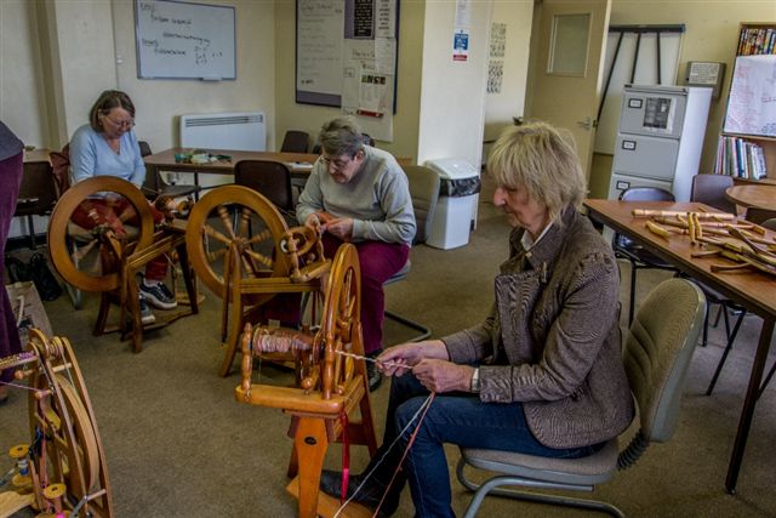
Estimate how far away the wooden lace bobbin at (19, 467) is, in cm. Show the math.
Endpoints: (20, 444), (21, 489)
Real span ≈ 12.2 cm
Apparent span = √((21 − 20)² + (489 − 444)²) = 45 px
Focal length ≈ 630 px
Depth = focal length × real span / apparent span = 630 × 12.2 / 45 = 170.8 cm
